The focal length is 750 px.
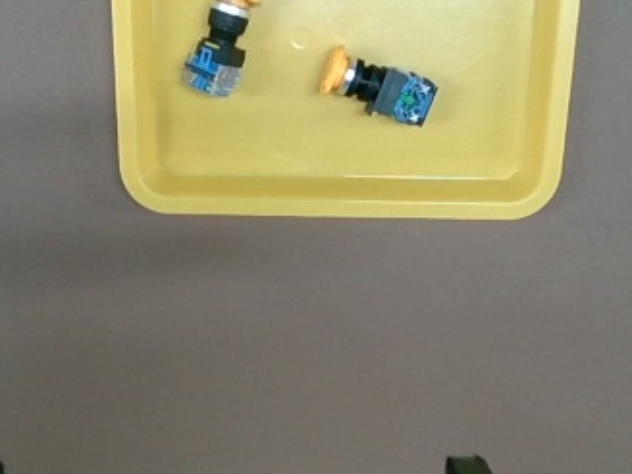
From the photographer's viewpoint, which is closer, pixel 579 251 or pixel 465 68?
pixel 465 68

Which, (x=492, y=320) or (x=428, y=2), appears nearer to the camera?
(x=428, y=2)

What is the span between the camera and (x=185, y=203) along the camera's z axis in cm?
56.7

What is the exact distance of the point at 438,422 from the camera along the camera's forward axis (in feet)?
2.133

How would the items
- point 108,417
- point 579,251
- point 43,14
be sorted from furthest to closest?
point 108,417 → point 579,251 → point 43,14

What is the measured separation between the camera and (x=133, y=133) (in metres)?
0.551

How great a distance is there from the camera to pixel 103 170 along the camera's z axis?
58.4 cm

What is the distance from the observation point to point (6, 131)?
0.574 meters

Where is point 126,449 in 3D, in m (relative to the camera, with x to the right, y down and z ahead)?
(-0.169, 0.188, 0.660)

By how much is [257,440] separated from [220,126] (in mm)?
276

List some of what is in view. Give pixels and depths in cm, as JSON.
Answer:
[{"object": "yellow tray", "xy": [330, 170], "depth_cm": 58.7}]

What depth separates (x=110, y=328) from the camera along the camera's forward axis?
0.625 metres

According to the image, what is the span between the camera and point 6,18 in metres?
0.547

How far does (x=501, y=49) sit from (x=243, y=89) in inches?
7.72

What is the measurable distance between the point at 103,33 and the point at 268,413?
0.342m

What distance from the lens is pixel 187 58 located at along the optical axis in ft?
1.734

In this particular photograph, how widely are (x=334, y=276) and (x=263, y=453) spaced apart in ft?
0.579

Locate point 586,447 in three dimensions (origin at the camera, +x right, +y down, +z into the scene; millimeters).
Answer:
(230, 180, 657)
